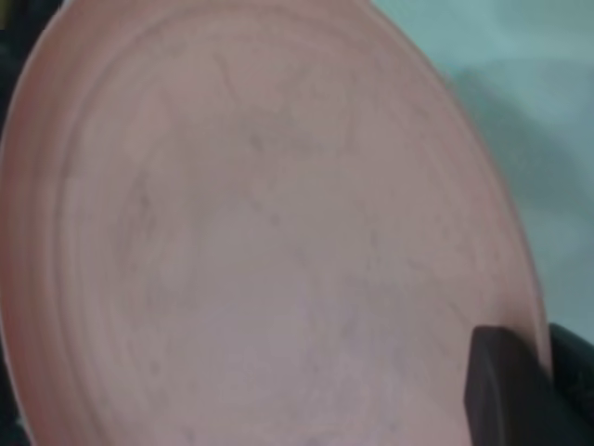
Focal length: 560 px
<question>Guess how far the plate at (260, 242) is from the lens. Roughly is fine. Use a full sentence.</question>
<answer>In this image, the depth of the plate at (260, 242) is roughly 18 cm.</answer>
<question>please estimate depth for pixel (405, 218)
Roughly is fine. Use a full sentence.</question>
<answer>Pixel (405, 218) appears at a camera distance of 15 cm.</answer>
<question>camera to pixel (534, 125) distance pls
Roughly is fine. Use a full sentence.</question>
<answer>Pixel (534, 125) has a depth from the camera of 25 cm.</answer>
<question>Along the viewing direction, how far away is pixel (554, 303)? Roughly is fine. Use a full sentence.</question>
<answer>Relative to the camera, pixel (554, 303) sits at a depth of 24 cm.</answer>
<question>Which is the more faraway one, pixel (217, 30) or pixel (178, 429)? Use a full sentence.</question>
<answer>Of pixel (217, 30) and pixel (178, 429), the more remote from the camera is pixel (178, 429).</answer>
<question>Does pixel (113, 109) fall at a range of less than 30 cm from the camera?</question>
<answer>yes</answer>
